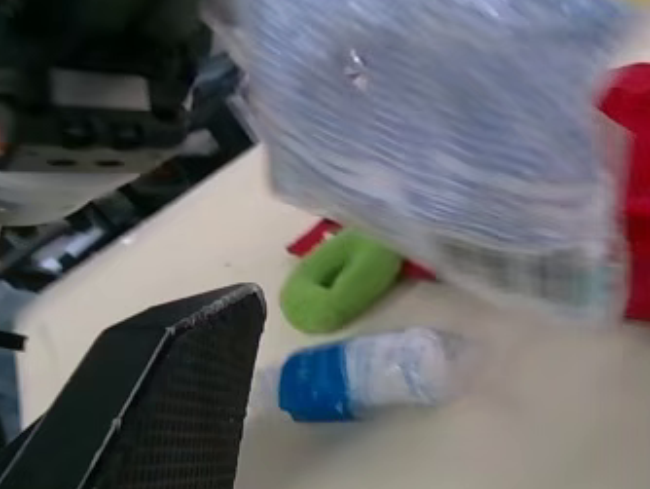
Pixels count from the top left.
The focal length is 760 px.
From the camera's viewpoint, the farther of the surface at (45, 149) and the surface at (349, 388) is the surface at (349, 388).
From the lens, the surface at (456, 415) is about 28.7 centimetres away.
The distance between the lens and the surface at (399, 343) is 30.0 centimetres.
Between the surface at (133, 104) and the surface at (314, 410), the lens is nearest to the surface at (133, 104).
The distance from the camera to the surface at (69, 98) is 16.9 centimetres.
